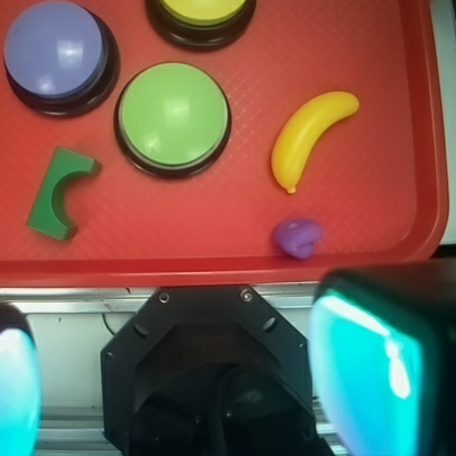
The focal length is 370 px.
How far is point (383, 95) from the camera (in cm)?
29.4
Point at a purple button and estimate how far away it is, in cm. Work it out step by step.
Position in the image: (54, 55)
Edges: (9, 71), (98, 27)
Size in pixels = √((98 - 9)² + (71 - 27)²) = 99 px
Actual size ≈ 6.9 cm
Depth = focal length × actual size / size in pixels = 370 × 6.9 / 99 = 25.8 cm
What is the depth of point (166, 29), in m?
0.278
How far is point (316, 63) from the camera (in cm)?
29.4
